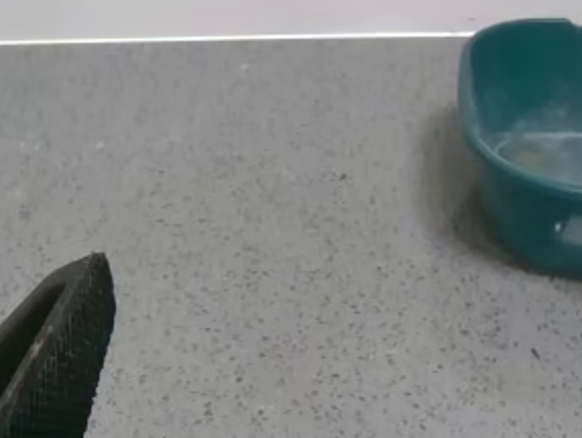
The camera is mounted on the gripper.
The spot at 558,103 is 3 cm above the counter.
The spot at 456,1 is 3 cm above the counter.
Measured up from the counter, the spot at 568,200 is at 7 cm.
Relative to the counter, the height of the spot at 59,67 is 0 cm.
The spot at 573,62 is 5 cm above the counter.
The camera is 27 cm above the counter.
